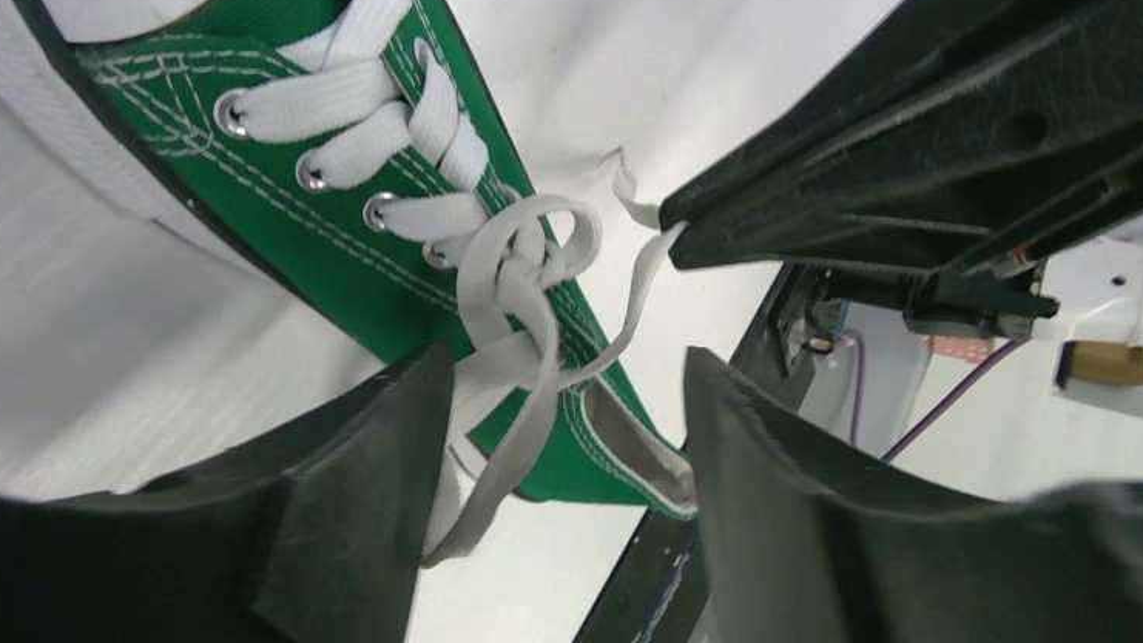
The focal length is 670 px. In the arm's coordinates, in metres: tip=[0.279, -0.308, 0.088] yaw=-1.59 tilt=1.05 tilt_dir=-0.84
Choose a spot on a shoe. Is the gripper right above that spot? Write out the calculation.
Shoe: at (275, 102)
Spot straight below the gripper: (526, 342)
Gap right in the image ≈ -0.043 m
Gap up in the image ≈ 0.054 m
Image right, in the arm's axes = (cos(yaw), sin(yaw)) = (cos(-1.59), sin(-1.59)) = (-0.019, -1.000)
Image up, in the arm's axes = (-sin(yaw), cos(yaw)) = (1.000, -0.019)
Move = gap right × image right + gap up × image up = -0.043 × (-0.019, -1.000) + 0.054 × (1.000, -0.019) = (0.055, 0.042) m
Goal = tip + move = (0.279, -0.308) + (0.055, 0.042) = (0.334, -0.266) m
Length of the move = √(0.055² + 0.042²) = 0.069 m
Lined up (within 0.02 m)? 0.069 ≥ 0.02, so no
